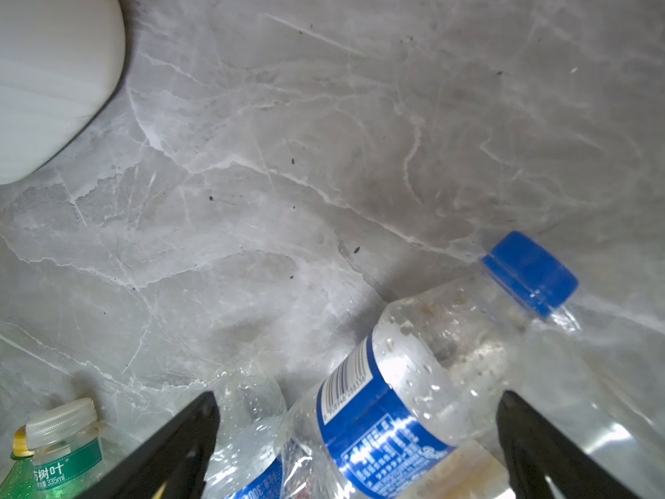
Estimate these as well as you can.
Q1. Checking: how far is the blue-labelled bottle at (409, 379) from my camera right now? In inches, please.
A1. Around 4.1 inches.

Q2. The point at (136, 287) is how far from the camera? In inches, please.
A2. Around 9.0 inches.

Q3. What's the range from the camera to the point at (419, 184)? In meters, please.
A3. Around 0.143 meters.

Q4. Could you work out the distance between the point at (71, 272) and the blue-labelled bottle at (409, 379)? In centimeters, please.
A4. Around 29.1 centimeters.

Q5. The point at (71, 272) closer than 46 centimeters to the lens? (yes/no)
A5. Yes.

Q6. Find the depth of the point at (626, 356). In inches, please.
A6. Around 4.8 inches.

